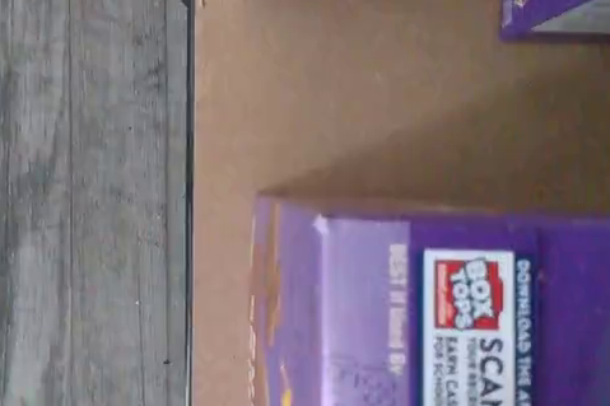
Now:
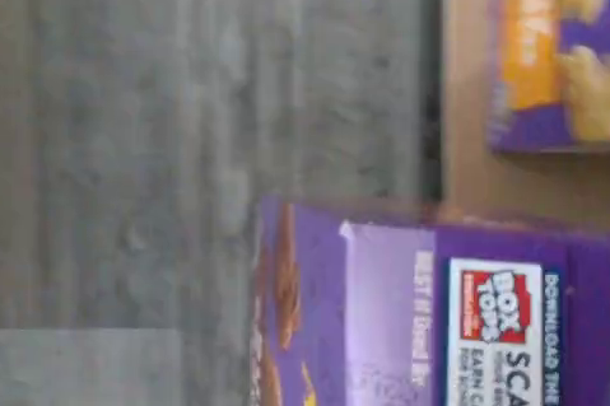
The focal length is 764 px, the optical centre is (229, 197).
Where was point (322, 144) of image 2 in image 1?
[87, 8]
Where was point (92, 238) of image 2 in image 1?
out of view
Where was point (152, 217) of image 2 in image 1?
out of view
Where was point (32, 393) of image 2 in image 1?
out of view
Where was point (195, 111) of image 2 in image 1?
out of view
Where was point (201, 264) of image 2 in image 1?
out of view
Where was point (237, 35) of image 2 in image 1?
out of view
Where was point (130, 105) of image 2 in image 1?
out of view
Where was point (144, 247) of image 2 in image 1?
out of view
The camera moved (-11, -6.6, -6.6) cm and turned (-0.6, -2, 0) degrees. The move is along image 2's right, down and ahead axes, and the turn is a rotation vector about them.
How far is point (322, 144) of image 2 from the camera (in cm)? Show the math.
Match in image 1: (87, 8)
Lens distortion: small
With the camera's turn undone = (87, 8) rotated by (0.6, 2, 0) degrees = (114, 1)
Shift in x = 114 − 322 = -208 px
Pixels from centre = 114 − 229 = -115 px
Depth = (focal length × move right − pixels from centre × move ahead) ÷ shift = (764 × (-11) − (-115) × (-6.6)) ÷ (-208) = (-8404 − 759) ÷ (-208) = -9163 ÷ (-208) = 44.1 cm
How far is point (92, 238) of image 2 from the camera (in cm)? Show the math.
Match in image 1: out of view, so can't triangulate
Estimated depth ≈ 44.6 cm
